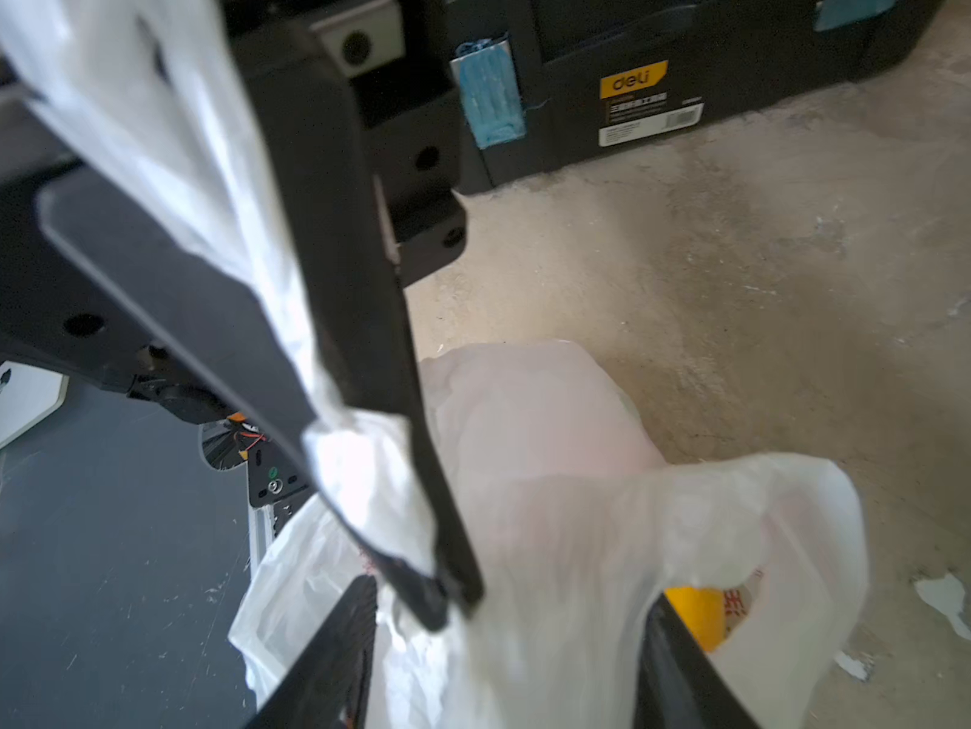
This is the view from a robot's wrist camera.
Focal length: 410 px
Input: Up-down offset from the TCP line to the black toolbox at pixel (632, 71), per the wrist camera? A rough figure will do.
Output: Up 5 inches
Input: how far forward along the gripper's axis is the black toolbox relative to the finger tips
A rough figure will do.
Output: 13 inches
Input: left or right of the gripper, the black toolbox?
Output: Right
